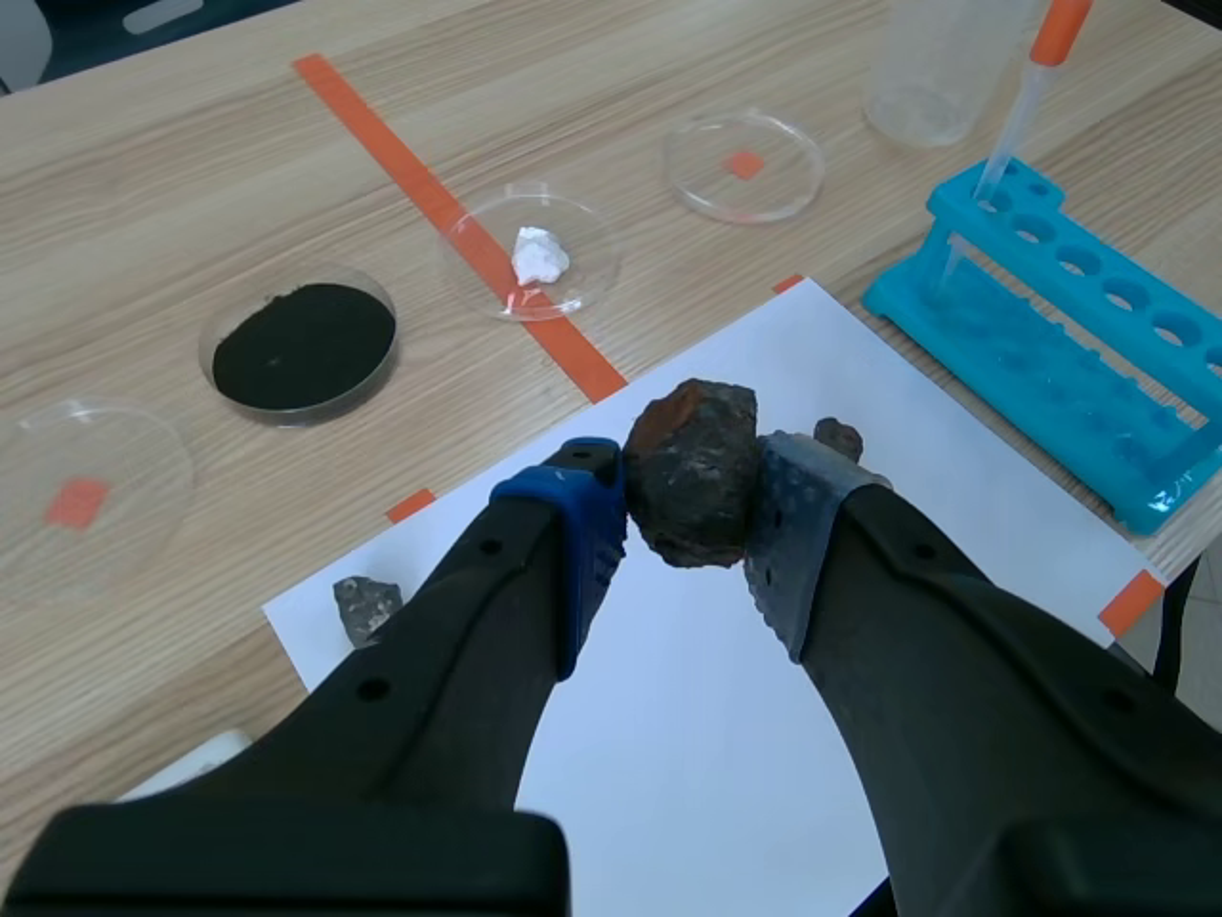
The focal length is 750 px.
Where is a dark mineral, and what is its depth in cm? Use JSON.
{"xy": [690, 453], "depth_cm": 13.8}
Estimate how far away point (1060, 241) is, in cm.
29.8
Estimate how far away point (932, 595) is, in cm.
9.2
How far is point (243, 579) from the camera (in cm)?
29.0
